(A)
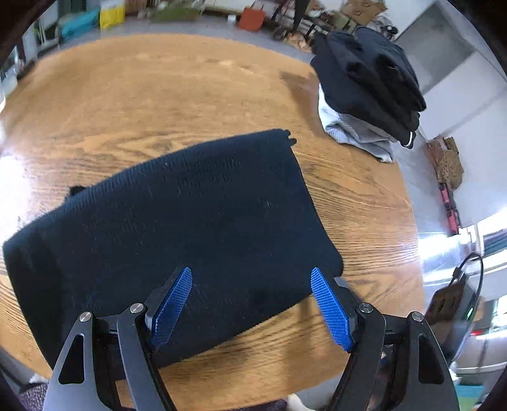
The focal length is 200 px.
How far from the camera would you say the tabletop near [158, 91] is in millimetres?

232 mm

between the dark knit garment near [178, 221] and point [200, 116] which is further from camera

point [200, 116]

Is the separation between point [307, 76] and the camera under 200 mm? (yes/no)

no

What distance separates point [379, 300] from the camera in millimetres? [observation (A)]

237 mm

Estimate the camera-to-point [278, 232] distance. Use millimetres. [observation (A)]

191 mm

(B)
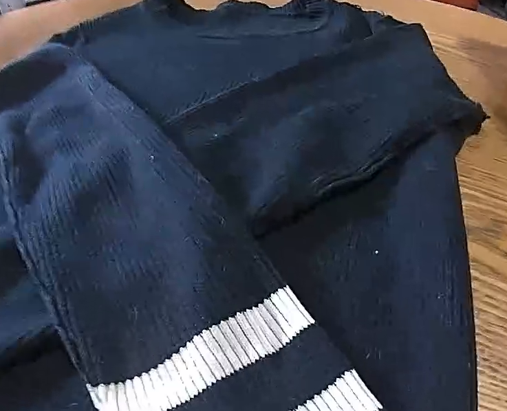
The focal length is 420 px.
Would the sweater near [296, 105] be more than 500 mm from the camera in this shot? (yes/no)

no

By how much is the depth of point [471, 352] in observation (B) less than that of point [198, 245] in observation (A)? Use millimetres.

48 mm

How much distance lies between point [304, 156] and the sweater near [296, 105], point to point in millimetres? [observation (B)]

50 mm

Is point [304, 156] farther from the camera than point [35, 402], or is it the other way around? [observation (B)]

point [304, 156]

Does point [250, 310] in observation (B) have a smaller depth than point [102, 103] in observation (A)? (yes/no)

yes

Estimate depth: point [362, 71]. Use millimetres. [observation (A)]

185 mm

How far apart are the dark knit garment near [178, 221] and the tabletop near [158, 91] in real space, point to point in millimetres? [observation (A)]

225 mm

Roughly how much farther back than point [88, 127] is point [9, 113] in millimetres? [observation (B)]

41 mm

